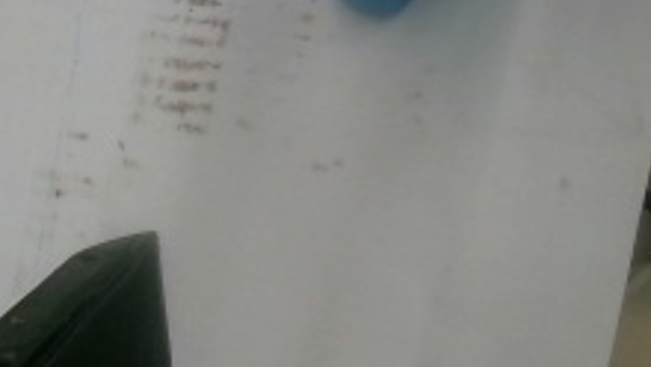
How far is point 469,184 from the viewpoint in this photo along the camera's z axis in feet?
1.050

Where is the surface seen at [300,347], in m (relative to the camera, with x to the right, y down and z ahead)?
(-0.013, 0.083, 0.322)

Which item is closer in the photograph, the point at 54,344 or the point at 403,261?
the point at 54,344

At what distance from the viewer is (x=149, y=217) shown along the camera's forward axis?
33.6 centimetres

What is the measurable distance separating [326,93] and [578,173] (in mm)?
132

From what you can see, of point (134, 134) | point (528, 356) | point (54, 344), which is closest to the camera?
point (54, 344)

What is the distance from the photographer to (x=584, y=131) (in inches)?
12.46

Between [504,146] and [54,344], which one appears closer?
[54,344]

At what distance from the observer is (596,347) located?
30.6cm

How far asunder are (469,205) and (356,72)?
88mm

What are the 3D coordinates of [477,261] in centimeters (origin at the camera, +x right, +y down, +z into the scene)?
(7.6, 3.9, 31.6)

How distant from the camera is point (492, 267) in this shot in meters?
0.315

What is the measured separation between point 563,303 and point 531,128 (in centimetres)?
8.8

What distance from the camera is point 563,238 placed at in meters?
0.313

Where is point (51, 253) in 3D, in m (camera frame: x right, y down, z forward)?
(-0.143, 0.037, 0.340)

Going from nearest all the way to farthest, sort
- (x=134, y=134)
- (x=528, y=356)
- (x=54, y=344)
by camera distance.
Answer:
(x=54, y=344) < (x=528, y=356) < (x=134, y=134)

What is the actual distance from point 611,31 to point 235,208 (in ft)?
0.685

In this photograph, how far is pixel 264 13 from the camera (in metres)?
0.339

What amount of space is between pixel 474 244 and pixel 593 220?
0.059m

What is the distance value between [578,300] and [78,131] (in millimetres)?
270

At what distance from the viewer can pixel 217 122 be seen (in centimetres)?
33.6

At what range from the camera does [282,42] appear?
1.104ft
